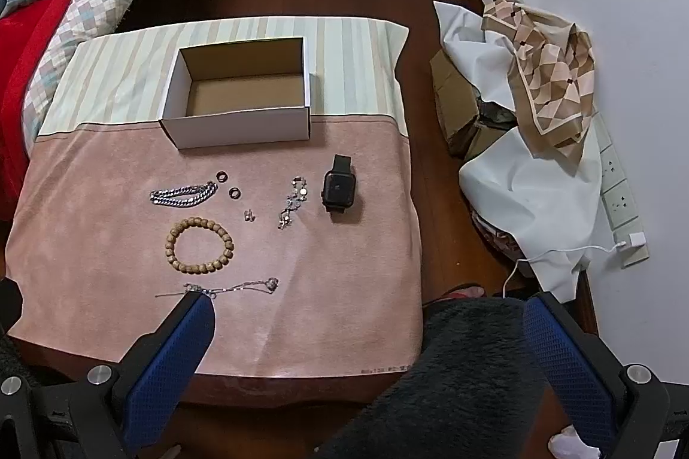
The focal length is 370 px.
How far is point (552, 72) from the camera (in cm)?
75.3
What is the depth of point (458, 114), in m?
0.894
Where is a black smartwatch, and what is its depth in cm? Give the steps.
Location: (340, 180)
Opposite edges: (336, 212), (342, 155)
Apparent size = sqrt((342 - 336)**2 + (212 - 155)**2) = 57 px
True size ~ 6.7 cm
Depth = focal length * true size / apparent size = 370 * 6.7 / 57 = 43.5 cm
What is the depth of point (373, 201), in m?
0.447
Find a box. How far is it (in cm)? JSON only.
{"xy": [233, 91], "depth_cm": 48.7}
